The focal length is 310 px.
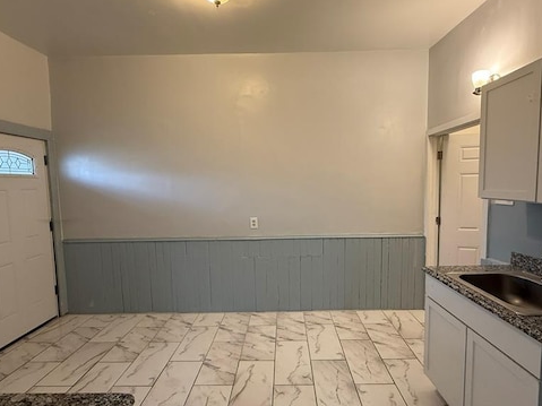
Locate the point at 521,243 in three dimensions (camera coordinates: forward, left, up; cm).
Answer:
(203, -171, -28)

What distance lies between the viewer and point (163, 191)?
140 inches

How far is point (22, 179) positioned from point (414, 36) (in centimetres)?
416

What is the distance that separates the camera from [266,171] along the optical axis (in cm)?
349

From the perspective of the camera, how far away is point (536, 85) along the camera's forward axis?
60.3 inches

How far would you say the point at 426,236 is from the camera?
11.1 feet

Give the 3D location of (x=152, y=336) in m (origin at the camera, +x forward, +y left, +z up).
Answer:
(3.10, 1.17, -1.33)

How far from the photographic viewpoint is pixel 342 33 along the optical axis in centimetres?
294

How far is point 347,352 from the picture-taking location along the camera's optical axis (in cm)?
266

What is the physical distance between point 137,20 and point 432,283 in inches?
125

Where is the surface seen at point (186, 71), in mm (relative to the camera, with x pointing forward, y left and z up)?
(3454, 924, 1440)

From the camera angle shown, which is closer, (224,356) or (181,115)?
(224,356)

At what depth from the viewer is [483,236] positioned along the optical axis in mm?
2364

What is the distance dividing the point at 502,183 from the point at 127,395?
7.01 ft

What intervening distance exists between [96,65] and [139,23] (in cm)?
102

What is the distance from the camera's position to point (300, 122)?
3427 mm

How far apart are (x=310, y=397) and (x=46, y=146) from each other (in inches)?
143

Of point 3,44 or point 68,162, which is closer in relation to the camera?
point 3,44

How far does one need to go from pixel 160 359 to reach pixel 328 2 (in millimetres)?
3277

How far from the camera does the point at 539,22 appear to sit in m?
1.88

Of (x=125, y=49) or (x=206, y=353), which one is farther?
(x=125, y=49)
